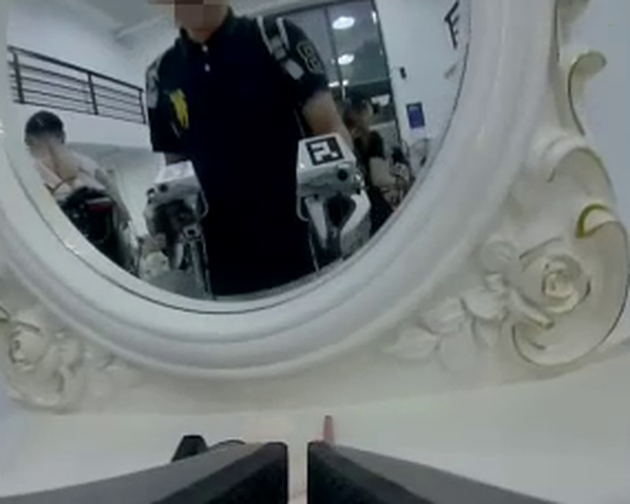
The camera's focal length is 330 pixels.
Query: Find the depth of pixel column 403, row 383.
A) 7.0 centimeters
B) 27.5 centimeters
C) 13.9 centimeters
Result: B) 27.5 centimeters
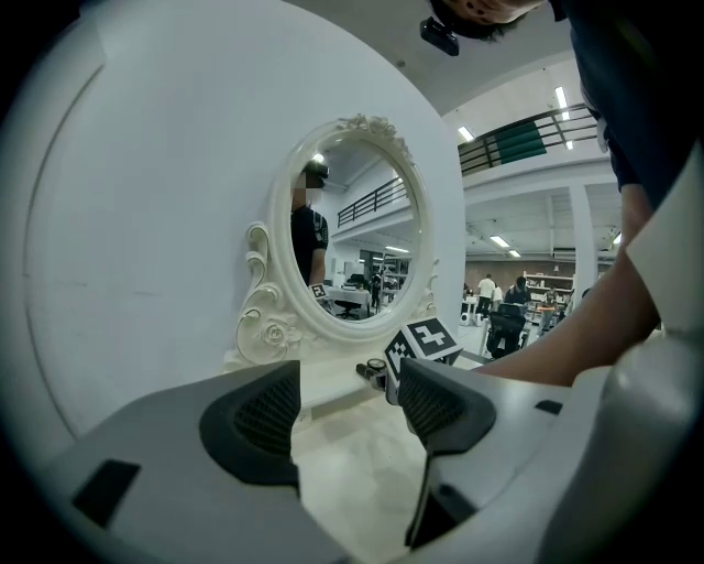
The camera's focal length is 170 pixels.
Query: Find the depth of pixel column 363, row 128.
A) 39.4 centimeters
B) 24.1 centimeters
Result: A) 39.4 centimeters
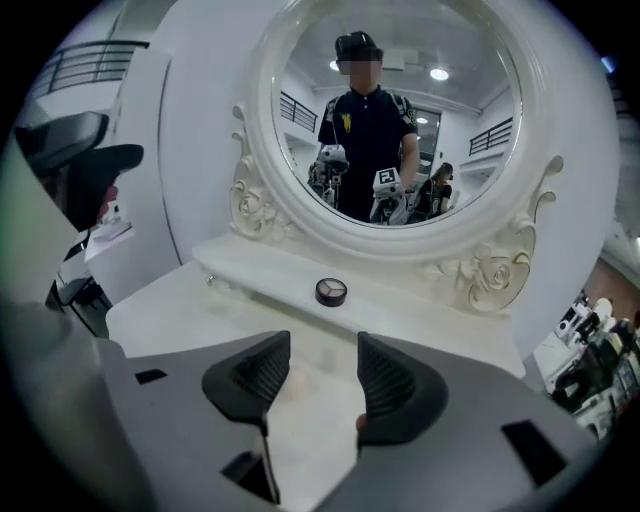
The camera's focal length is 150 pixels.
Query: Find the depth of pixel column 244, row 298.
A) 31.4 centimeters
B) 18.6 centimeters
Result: A) 31.4 centimeters
